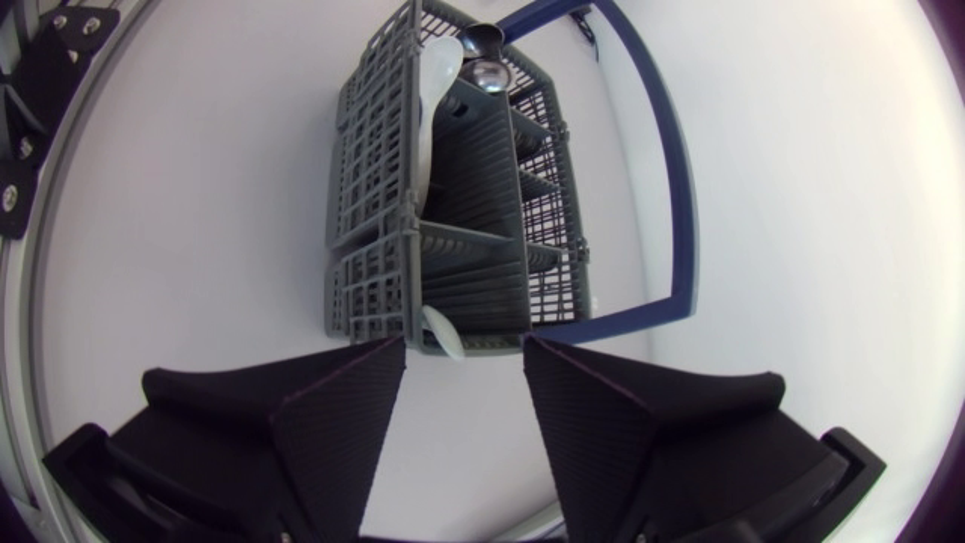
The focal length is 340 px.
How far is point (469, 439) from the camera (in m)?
0.28
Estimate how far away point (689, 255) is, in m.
0.12
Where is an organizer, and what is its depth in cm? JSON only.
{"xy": [484, 258], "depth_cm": 20.6}
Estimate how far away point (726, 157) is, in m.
0.58
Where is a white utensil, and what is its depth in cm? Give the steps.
Pixel: (438, 323)
Edge pixels: (423, 305), (463, 357)
Apparent span = sqrt((463 - 423)^2 + (357 - 305)^2) = 66 px
Physical span: about 2.6 cm
Distance = focal length * physical span / apparent span = 340 * 2.6 / 66 = 13.4 cm
